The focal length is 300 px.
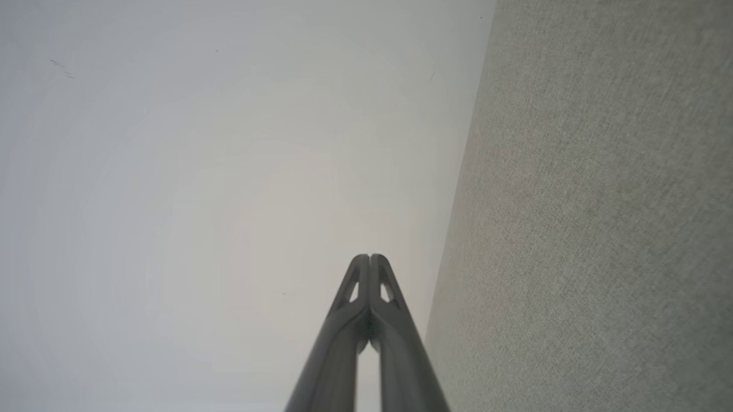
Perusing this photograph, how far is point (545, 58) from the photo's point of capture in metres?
0.20

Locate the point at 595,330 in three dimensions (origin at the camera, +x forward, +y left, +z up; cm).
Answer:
(15.0, -11.8, -6.4)

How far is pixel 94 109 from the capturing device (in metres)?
0.49

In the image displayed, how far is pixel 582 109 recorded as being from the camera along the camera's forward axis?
0.16m

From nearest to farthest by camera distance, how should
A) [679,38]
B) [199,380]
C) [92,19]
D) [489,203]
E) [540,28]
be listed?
1. [679,38]
2. [540,28]
3. [489,203]
4. [92,19]
5. [199,380]

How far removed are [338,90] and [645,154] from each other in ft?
1.50

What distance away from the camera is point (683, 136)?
4.29 inches

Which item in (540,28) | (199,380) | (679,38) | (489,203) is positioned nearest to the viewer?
(679,38)

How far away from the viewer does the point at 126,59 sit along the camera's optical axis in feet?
1.51

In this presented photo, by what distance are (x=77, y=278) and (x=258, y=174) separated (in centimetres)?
46.7

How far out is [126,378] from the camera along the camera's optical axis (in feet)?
2.48

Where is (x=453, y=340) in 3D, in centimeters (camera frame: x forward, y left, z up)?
(36.9, -10.8, -16.8)

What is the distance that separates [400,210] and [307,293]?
0.28 meters

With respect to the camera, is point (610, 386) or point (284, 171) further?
point (284, 171)

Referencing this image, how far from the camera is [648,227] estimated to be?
12.3cm

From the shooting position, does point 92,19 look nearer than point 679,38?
No

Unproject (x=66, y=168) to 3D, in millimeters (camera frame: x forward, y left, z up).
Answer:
(534, 553, 70)

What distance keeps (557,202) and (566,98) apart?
0.06m

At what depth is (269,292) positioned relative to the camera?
2.256ft

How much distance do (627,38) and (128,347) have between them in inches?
40.39

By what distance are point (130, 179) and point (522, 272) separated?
65.6 cm

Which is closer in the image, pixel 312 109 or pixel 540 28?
pixel 540 28

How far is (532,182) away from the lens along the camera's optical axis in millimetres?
206
